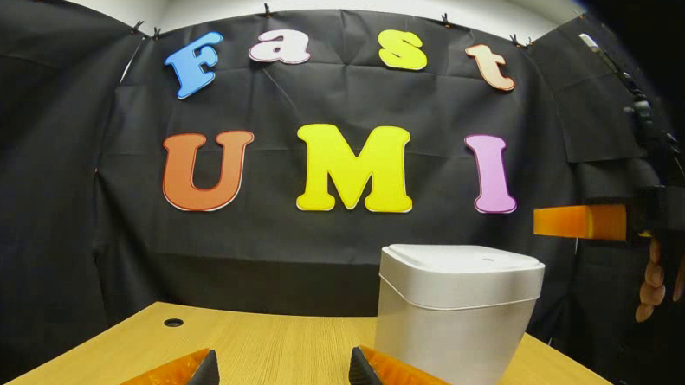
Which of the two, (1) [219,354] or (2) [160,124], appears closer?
(1) [219,354]

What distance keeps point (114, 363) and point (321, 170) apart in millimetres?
709

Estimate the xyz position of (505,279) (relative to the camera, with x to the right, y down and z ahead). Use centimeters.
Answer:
(18.2, 9.4, 25.0)

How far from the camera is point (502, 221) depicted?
0.783 m

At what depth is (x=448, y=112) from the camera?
855 mm

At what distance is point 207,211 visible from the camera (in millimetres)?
685

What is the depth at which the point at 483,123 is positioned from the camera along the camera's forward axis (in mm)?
846

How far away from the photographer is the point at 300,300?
0.659 meters

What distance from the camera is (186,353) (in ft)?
1.208

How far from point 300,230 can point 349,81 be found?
557 mm

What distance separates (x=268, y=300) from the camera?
0.652 meters

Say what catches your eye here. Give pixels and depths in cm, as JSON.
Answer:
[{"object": "white bin", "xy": [456, 314], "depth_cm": 24.6}, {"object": "wooden table", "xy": [260, 336], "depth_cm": 49.3}]

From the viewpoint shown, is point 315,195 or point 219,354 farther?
point 315,195

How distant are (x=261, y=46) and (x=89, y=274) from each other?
101.9 cm

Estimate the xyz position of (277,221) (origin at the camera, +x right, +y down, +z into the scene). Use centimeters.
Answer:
(-16.9, 8.6, 70.6)

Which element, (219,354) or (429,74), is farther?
(429,74)

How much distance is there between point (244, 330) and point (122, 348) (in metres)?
0.278

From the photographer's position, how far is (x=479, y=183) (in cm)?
79.3
